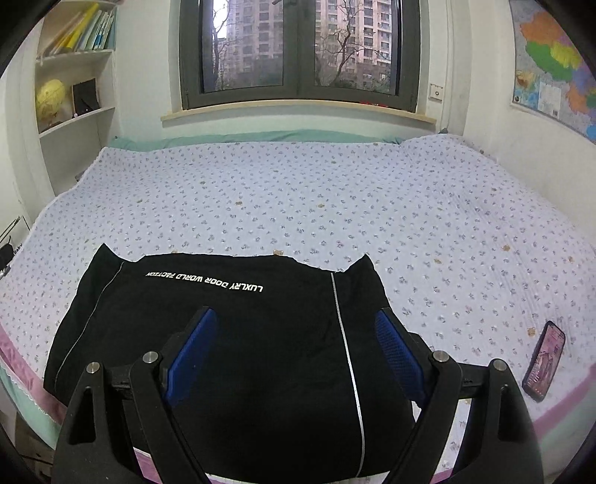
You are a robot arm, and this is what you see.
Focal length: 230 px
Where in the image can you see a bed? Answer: (335, 194)
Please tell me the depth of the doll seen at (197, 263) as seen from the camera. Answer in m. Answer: Doll not visible.
